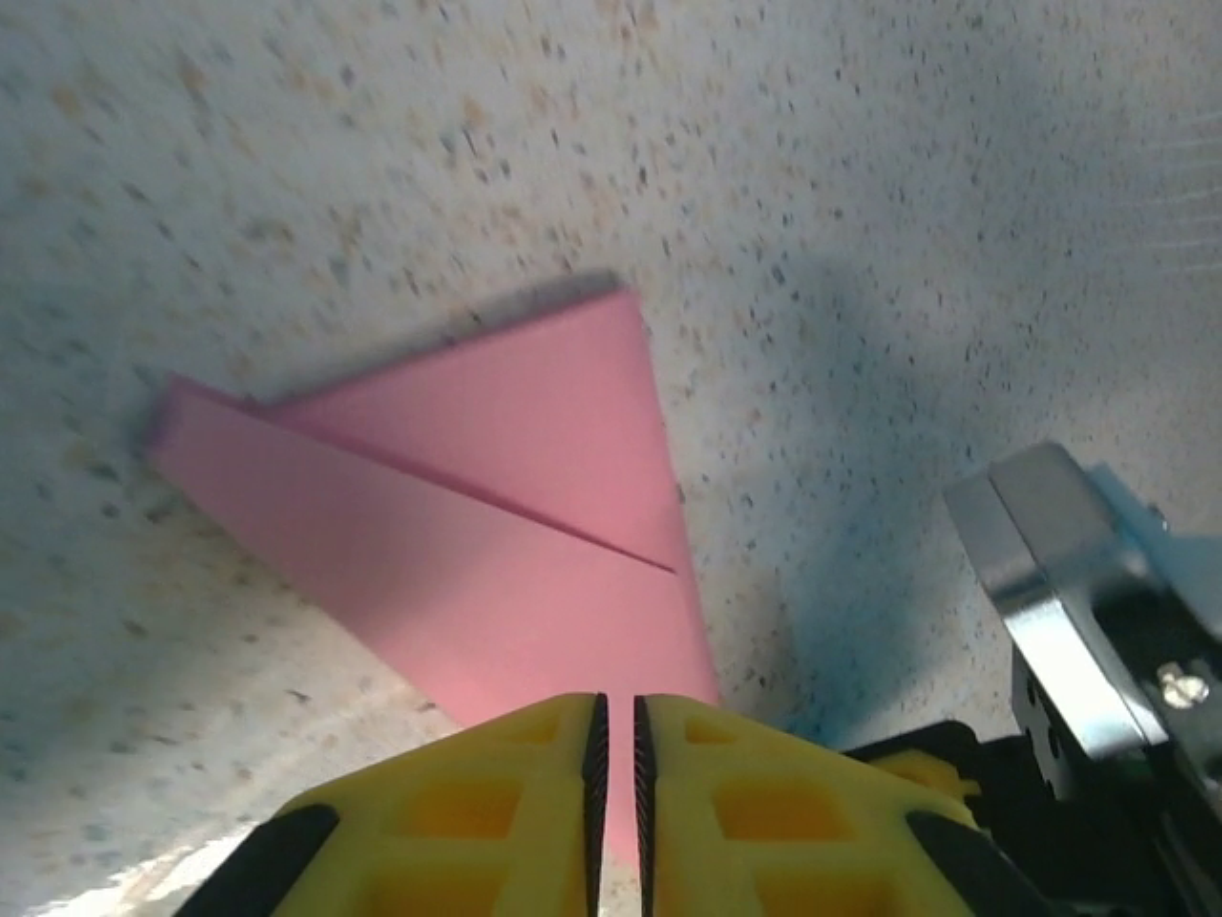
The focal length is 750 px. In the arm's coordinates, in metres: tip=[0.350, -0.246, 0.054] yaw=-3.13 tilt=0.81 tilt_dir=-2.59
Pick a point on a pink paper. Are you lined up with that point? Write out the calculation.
Pink paper: at (472, 501)
Going straight down, the gripper lands at: (454, 644)
Gap right in the picture: about 0.003 m
Gap up in the picture: about 0.024 m
Picture right, in the arm's axes = (cos(yaw), sin(yaw)) = (cos(-3.13), sin(-3.13)) = (-1.000, -0.012)
Picture up, in the arm's axes = (-sin(yaw), cos(yaw)) = (0.012, -1.000)
Move = gap right * picture right + gap up * picture up = 0.003 * (-1.000, -0.012) + 0.024 * (0.012, -1.000) = (-0.003, -0.024) m
Target = tip + move = (0.350, -0.246) + (-0.003, -0.024) = (0.347, -0.270) m
Distance to move = sqrt((-0.003)^2 + (-0.024)^2) = 0.024 m
Lined up (within 0.02 m)? 0.024 >= 0.02, so no
